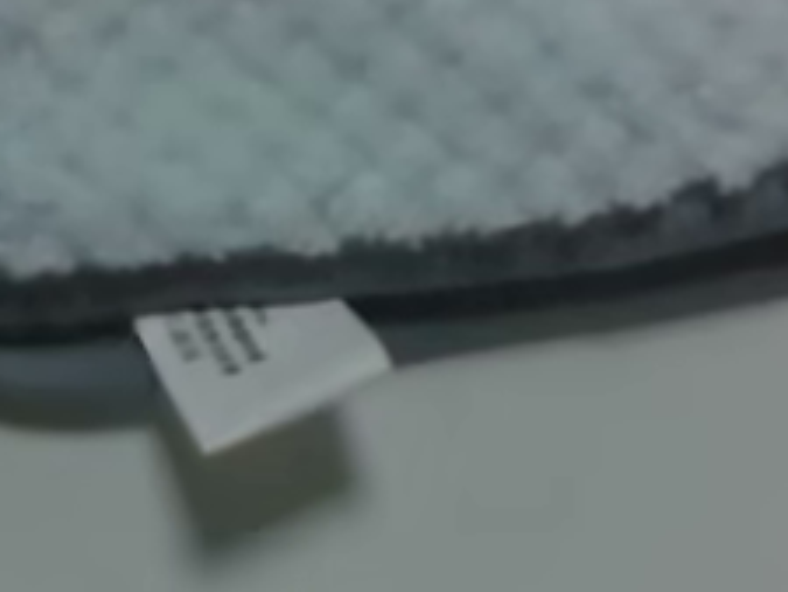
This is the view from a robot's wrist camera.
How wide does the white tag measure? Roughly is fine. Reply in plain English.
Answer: Looks like 20 millimeters.
